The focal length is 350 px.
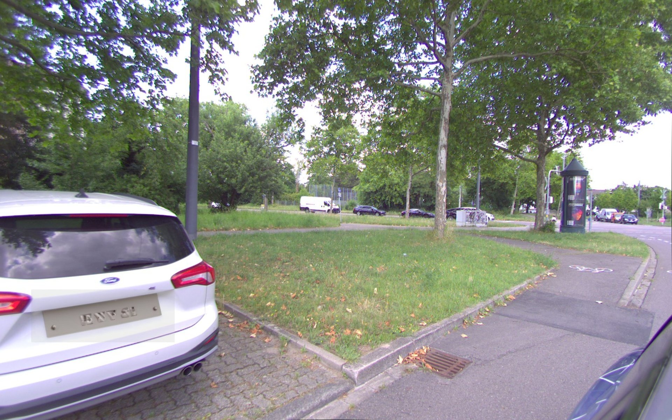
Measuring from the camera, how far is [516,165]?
2210 inches

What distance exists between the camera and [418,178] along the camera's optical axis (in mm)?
60369

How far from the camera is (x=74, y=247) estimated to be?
6.61 ft

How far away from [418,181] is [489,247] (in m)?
51.2

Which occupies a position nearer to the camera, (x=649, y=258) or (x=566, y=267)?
(x=566, y=267)

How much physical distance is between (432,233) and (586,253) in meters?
4.90

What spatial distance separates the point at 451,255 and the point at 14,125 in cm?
2263

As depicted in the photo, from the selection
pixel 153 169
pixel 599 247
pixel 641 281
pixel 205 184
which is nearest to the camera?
pixel 641 281

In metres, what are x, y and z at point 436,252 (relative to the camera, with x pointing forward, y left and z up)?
(9.02, -2.74, -1.16)

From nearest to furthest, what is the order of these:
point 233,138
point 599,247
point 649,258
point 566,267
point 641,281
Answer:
1. point 641,281
2. point 566,267
3. point 649,258
4. point 599,247
5. point 233,138

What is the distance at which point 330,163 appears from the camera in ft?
131

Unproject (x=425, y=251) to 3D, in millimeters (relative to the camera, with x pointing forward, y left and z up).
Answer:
(9511, -2561, -1201)

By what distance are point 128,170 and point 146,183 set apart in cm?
238

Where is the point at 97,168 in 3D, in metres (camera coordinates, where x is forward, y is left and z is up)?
(15.40, 10.37, 1.62)

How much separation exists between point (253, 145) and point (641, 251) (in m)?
23.4

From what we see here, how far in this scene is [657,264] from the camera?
9.95 metres

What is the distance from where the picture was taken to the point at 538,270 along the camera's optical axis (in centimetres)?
774

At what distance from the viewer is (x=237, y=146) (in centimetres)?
2453

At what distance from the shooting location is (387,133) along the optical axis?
1726 centimetres

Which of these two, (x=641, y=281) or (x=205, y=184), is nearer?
(x=641, y=281)

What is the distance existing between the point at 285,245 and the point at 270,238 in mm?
2440

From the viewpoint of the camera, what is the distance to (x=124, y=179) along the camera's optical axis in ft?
61.9

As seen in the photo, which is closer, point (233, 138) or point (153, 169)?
point (153, 169)
